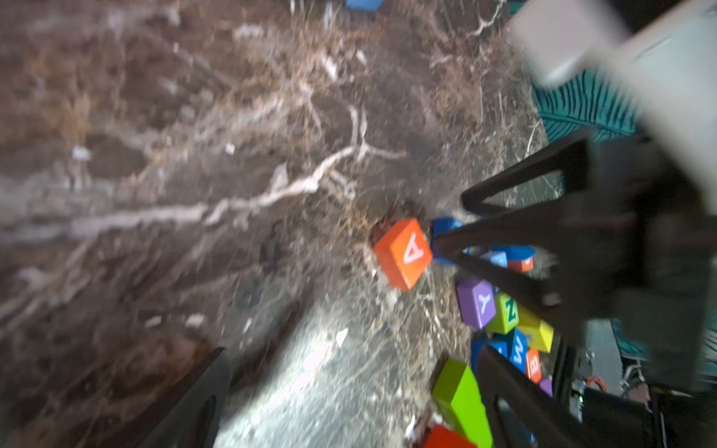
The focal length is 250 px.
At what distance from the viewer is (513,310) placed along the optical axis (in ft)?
0.71

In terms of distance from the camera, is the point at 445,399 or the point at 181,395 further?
the point at 445,399

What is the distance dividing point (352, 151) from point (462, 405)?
0.557 ft

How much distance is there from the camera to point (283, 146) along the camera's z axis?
0.13 metres

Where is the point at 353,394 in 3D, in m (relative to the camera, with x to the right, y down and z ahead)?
(0.001, 0.088, 0.133)

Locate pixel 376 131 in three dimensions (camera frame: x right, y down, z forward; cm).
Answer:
(1.7, -5.4, 16.8)

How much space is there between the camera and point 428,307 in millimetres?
179

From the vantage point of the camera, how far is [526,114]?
0.36m

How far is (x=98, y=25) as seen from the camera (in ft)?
0.29

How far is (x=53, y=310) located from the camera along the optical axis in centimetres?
7.4

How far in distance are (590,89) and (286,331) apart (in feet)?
1.76

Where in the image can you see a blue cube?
[362, 3]

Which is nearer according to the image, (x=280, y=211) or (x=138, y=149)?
(x=138, y=149)

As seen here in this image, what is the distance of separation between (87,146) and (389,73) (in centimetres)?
17.0

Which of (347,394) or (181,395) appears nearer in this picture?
(181,395)

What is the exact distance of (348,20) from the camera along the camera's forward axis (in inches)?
6.45

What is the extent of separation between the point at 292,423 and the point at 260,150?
11.7cm

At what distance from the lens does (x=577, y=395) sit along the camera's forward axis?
0.982ft
